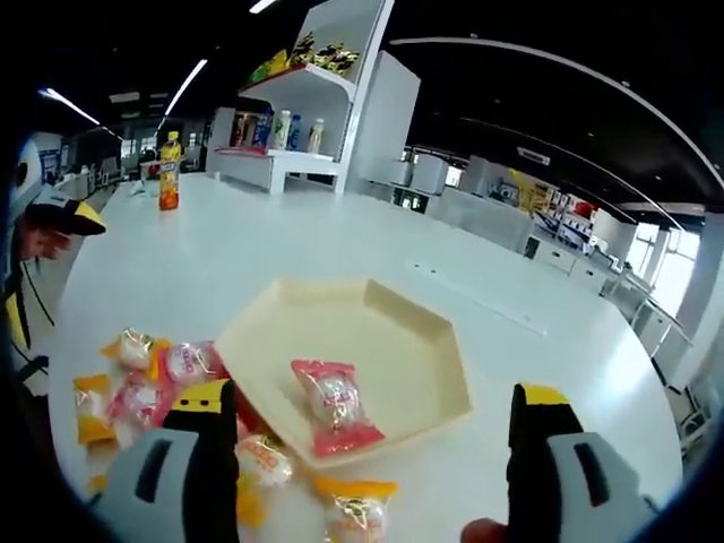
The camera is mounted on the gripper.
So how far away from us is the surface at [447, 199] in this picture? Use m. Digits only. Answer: 1.011
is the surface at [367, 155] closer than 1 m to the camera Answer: No.
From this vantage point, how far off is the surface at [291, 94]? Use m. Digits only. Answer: 0.903
